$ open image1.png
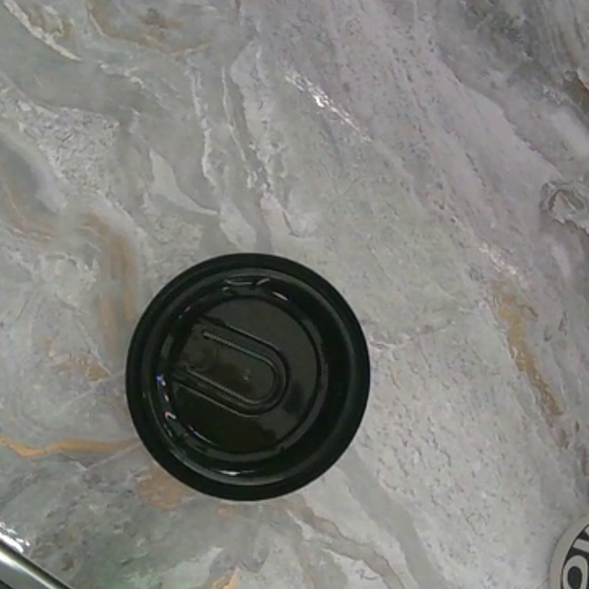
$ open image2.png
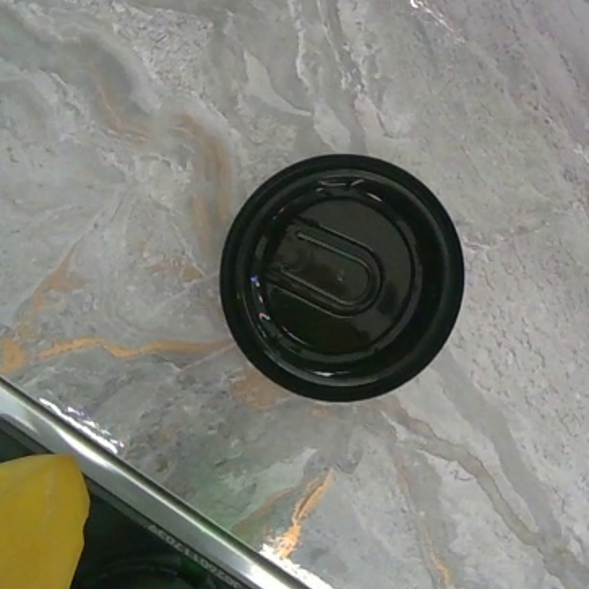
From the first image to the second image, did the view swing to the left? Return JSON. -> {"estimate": "yes"}
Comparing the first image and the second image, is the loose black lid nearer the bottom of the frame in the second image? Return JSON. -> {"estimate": "no"}
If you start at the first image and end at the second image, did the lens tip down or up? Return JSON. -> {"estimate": "down"}
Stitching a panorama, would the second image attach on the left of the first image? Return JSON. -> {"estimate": "yes"}
